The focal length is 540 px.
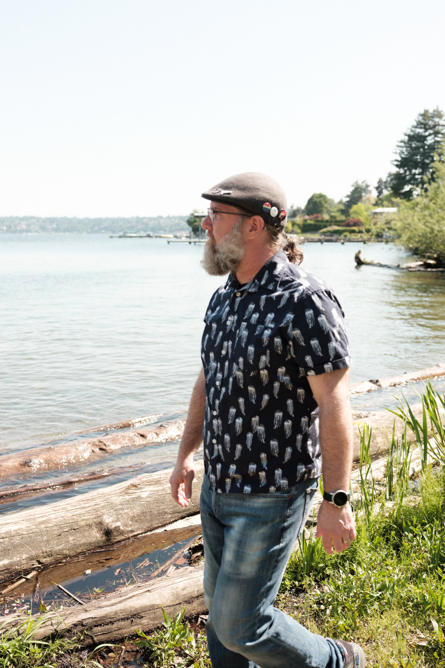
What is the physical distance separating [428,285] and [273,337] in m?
35.6

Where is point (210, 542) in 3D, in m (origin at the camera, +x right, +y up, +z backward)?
(-0.06, -0.97, -2.52)

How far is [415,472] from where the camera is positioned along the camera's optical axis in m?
5.19

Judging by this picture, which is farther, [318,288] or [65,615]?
[65,615]

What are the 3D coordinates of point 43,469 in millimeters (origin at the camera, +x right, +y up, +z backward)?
(-2286, -1729, -6938)

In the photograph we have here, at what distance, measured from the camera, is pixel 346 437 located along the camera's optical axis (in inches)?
85.6

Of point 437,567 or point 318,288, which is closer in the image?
point 318,288

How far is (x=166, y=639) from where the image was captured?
312 centimetres

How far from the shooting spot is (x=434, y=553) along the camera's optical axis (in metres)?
3.47

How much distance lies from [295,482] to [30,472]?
541 cm

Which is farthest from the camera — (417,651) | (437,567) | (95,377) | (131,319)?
(131,319)

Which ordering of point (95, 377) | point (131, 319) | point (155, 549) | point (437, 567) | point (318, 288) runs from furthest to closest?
1. point (131, 319)
2. point (95, 377)
3. point (155, 549)
4. point (437, 567)
5. point (318, 288)

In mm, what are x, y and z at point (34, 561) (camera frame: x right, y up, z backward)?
(-1422, -1718, -4090)

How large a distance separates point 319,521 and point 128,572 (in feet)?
8.62

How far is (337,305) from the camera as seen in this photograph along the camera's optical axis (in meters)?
2.29

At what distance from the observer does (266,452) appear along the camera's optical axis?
2.26 meters

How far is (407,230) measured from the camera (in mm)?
49906

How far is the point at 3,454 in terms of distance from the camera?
7.96 m

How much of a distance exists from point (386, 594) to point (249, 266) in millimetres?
2166

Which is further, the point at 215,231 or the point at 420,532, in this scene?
the point at 420,532

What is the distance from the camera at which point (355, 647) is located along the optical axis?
105 inches

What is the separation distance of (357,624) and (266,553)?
1.30 meters

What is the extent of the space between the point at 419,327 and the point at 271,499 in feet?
63.8
